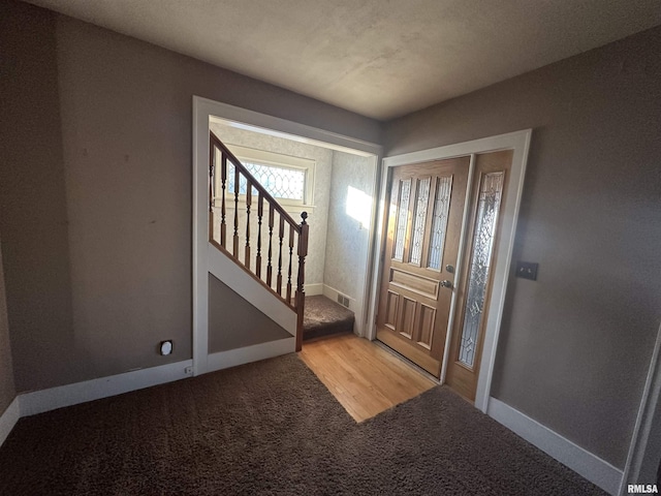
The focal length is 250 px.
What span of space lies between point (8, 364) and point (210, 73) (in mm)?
2285

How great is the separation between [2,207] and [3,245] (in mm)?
222

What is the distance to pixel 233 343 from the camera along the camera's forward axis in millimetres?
2270

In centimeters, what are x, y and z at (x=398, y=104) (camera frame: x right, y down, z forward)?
(63, -133, 235)

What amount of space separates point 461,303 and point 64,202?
2926 mm

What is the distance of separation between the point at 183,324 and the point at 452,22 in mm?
2646

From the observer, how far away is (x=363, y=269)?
3.00 metres

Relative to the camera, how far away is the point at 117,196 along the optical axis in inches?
67.2

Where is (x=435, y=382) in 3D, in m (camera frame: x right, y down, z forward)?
(0.94, 1.21, 2.28)

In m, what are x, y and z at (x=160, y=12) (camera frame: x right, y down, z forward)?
(-0.94, -1.30, 1.40)

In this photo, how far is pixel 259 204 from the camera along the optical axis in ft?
7.43

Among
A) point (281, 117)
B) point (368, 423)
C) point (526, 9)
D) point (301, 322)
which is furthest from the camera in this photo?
point (301, 322)

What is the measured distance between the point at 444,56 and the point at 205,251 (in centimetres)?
217

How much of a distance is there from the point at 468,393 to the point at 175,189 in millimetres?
2806

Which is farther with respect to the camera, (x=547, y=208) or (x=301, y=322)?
(x=301, y=322)

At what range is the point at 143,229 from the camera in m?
1.80

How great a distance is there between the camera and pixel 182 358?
206cm

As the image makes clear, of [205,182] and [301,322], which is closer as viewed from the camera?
[205,182]

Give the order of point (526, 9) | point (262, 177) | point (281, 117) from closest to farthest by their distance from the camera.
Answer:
point (526, 9), point (281, 117), point (262, 177)

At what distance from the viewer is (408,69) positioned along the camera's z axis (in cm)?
177

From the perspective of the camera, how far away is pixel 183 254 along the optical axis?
6.44 ft

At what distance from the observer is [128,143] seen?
1703 millimetres

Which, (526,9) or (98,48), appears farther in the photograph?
(98,48)
